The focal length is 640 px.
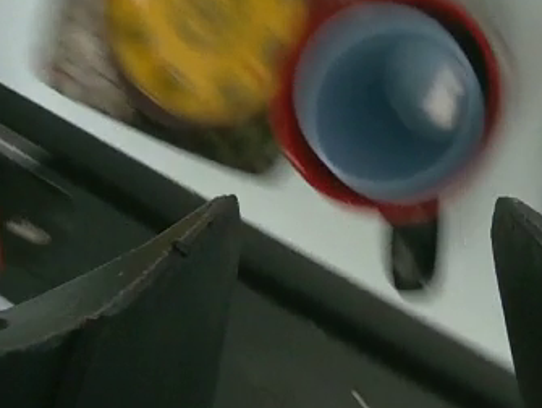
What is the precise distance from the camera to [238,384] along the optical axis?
465mm

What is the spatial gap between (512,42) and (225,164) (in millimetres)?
192

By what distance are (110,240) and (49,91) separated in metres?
0.12

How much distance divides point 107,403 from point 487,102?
21.0cm

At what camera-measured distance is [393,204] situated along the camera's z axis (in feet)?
0.90

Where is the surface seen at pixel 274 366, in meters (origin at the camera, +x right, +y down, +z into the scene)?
(0.004, 0.110, 0.449)

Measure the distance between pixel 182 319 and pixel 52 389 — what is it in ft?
0.14

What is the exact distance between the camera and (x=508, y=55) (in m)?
0.34

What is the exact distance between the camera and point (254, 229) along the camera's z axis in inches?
17.22

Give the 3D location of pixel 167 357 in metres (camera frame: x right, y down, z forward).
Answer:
(-0.016, 0.024, 0.105)

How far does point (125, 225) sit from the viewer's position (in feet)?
1.56

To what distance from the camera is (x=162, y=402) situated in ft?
0.34

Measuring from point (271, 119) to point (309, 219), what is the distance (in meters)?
0.07

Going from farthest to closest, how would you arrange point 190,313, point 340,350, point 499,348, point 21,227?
1. point 21,227
2. point 340,350
3. point 499,348
4. point 190,313

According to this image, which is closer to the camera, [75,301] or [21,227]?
[75,301]

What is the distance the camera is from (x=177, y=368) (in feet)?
0.36

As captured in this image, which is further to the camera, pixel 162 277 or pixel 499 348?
pixel 499 348

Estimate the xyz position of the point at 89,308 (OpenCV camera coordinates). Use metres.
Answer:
(-0.023, 0.013, 0.090)

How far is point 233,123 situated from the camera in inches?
15.99

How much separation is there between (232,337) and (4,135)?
0.23m

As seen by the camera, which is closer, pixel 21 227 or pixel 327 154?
pixel 327 154

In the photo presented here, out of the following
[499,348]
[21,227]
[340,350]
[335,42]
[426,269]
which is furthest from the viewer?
[21,227]

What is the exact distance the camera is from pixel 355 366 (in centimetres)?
42.5
